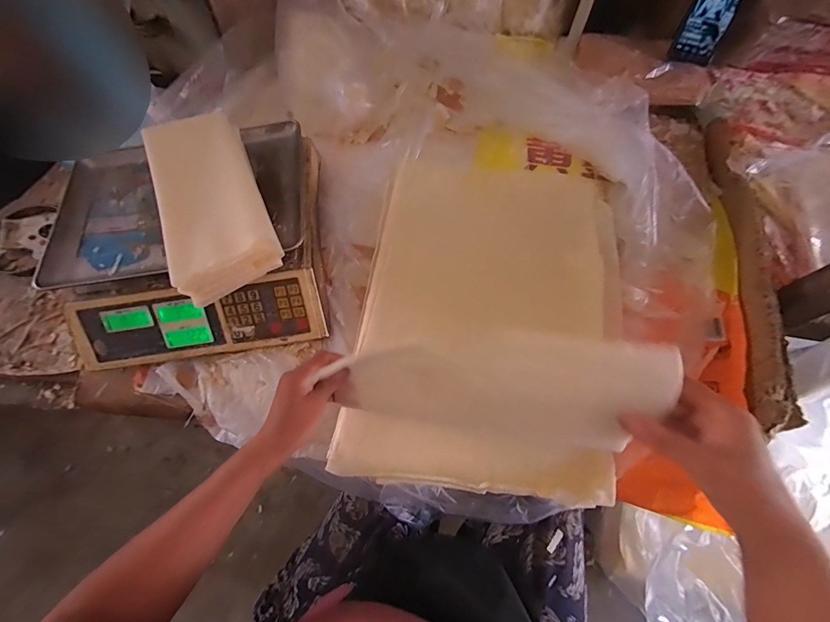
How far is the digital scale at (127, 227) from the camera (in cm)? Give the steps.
Edge pixels: (35, 272), (317, 233)
Physical size ≈ 40.8 cm
Size in pixels = sqrt((317 - 35)^2 + (272 - 233)^2) = 285 px
Focal length ≈ 350 px
Distance = focal length * physical size / size in pixels = 350 * 40.8 / 285 = 50.1 cm
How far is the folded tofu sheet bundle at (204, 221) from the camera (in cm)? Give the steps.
Edge pixels: (168, 122), (232, 292)
Physical size ≈ 22.2 cm
Size in pixels = sqrt((232 - 168)^2 + (292 - 122)^2) = 182 px
Distance = focal length * physical size / size in pixels = 350 * 22.2 / 182 = 42.7 cm
